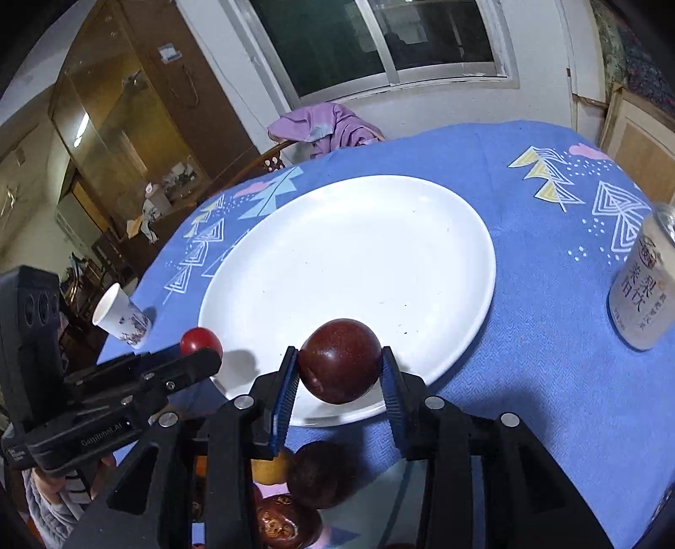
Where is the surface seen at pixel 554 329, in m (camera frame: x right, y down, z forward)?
(0.150, 0.029, 0.133)

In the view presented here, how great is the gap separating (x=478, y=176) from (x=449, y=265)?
0.515 feet

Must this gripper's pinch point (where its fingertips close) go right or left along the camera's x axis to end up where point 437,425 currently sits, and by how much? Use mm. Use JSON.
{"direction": "right", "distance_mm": 29}

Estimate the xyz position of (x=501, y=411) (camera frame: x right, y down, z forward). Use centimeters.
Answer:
(9.7, 7.4, 12.0)

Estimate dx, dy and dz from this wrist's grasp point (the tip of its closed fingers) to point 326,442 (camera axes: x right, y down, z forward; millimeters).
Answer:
(-8, 52, 2)

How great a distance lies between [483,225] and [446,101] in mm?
1105

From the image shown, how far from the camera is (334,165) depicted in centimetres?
38.8

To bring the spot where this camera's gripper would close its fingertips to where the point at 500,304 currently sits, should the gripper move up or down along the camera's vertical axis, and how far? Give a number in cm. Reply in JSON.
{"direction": "up", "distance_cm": 2.5}

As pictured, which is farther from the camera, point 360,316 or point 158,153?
point 158,153

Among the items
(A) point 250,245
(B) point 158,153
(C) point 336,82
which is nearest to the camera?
(A) point 250,245

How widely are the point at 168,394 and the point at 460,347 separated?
0.162 metres

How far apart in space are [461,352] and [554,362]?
0.079 metres

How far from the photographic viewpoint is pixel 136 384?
0.096 m

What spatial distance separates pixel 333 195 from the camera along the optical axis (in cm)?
28.4

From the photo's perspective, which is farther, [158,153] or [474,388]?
[158,153]

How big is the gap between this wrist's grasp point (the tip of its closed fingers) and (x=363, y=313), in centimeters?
7.2

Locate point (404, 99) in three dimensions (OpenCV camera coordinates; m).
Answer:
(0.292, -0.845, 0.914)

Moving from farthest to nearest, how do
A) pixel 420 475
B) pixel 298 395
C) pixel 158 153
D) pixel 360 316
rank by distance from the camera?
1. pixel 158 153
2. pixel 360 316
3. pixel 298 395
4. pixel 420 475

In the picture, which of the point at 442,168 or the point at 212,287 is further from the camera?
the point at 442,168

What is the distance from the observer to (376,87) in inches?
38.66

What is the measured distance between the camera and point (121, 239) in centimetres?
129.8

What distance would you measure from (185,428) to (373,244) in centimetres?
21.0

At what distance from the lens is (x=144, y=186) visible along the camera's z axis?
1387 mm

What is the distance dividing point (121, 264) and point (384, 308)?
2.021 m

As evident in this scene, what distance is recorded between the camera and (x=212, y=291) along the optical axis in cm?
23.9

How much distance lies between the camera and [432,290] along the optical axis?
7.28 inches

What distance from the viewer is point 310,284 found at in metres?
0.237
